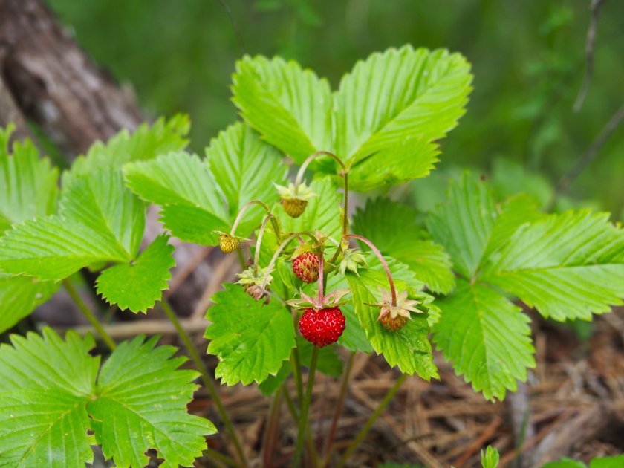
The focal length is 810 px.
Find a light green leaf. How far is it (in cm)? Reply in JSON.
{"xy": [400, 103], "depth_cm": 24.2}
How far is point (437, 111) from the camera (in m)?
0.239
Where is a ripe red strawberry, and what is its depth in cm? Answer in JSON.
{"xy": [322, 325], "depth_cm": 18.4}
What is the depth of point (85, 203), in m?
0.231
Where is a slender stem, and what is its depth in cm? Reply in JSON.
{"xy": [89, 314], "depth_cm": 24.4}
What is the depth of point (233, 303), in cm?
20.0
